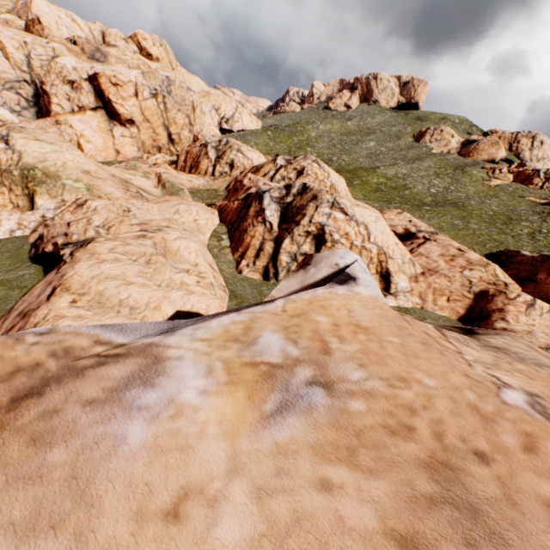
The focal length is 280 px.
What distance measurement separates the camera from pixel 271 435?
2436 mm

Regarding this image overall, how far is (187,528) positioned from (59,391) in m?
1.84

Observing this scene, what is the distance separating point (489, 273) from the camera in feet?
56.2

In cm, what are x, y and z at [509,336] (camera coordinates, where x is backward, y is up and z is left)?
(-618, -138, -526)

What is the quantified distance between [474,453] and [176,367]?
3107 millimetres

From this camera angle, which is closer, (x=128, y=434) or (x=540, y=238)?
(x=128, y=434)

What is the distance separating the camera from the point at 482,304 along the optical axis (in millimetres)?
16219

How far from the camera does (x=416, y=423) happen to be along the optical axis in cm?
274

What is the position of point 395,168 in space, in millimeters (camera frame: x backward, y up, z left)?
(-59125, 23003, -25960)

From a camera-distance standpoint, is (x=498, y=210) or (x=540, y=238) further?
(x=498, y=210)

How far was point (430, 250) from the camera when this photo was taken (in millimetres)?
20891

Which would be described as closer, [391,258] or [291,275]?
[291,275]

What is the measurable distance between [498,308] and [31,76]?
75.7m

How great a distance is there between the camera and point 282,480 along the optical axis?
217 centimetres

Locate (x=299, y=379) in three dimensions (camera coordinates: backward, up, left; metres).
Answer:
(-3.10, -1.18, -0.28)

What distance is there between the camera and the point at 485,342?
207 inches

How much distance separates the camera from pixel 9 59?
4753 centimetres

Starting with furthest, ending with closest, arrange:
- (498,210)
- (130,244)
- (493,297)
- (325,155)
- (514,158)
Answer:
(514,158), (325,155), (498,210), (493,297), (130,244)

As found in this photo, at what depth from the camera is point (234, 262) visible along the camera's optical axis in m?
19.5

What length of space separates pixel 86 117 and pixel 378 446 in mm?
64832

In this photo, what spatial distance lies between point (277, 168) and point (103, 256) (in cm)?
2516

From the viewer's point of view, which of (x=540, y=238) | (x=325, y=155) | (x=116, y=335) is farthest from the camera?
(x=325, y=155)

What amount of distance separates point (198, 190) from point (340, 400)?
3843 centimetres
